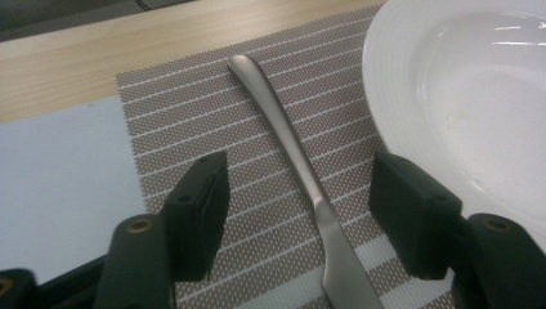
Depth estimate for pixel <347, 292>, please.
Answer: 12.5 centimeters.
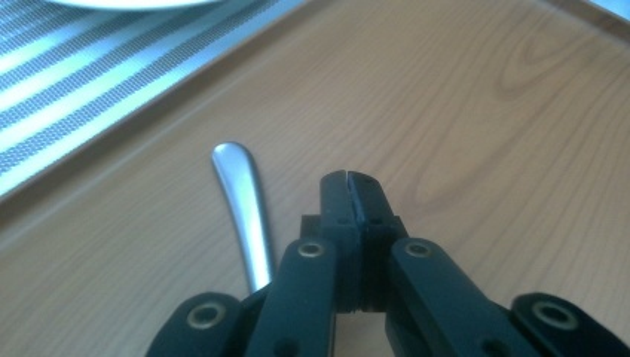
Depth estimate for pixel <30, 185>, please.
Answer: 12.8 centimeters.
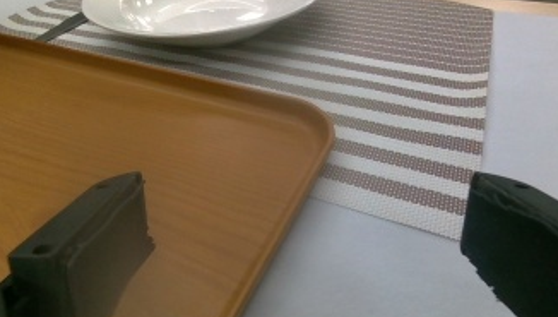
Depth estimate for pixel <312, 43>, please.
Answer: 30.2 centimeters.
